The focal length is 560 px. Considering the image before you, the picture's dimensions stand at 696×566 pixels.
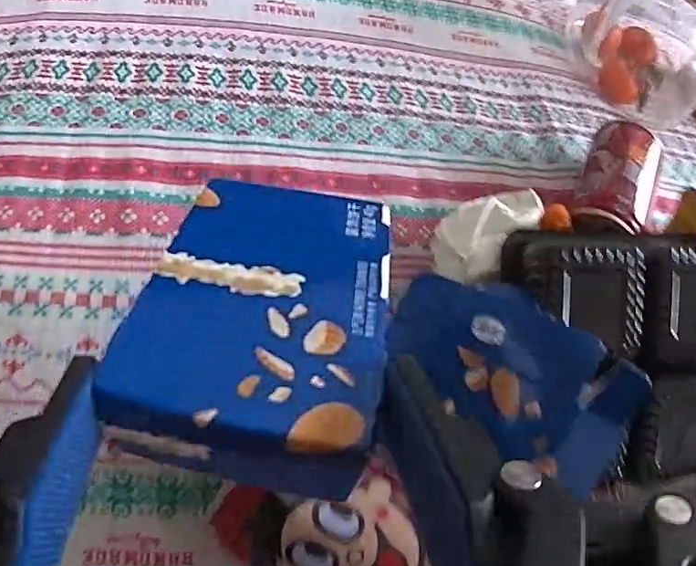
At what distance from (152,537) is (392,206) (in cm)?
19.1

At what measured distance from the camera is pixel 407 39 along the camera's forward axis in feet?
1.16

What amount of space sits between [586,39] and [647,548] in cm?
41.9

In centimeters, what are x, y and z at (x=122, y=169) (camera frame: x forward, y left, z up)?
(24.6, 10.5, 5.3)

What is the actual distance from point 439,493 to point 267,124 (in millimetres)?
239

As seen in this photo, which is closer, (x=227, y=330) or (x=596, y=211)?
(x=227, y=330)

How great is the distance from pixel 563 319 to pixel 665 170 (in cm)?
26.9

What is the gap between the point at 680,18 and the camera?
0.33 metres

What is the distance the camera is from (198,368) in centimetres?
11.1

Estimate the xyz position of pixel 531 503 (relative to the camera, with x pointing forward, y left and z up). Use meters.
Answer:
(0.074, -0.027, -0.032)

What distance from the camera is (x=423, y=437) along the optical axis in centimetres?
9.3

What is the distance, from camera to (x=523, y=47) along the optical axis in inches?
15.28

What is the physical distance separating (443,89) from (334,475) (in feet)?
0.95

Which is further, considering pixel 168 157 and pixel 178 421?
pixel 168 157

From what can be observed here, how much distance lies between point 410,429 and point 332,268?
5.4cm

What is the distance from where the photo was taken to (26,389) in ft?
0.62

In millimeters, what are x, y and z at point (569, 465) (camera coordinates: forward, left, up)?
(175, -77, -62)

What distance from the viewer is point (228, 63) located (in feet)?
0.97

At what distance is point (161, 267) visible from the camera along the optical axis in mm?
131

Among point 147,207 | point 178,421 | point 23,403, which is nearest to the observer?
point 178,421

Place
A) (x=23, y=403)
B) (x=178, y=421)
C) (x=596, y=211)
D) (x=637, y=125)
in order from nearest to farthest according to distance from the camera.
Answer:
(x=178, y=421) → (x=23, y=403) → (x=596, y=211) → (x=637, y=125)

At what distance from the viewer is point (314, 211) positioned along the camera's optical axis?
15.8 cm

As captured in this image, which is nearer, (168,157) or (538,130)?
(168,157)
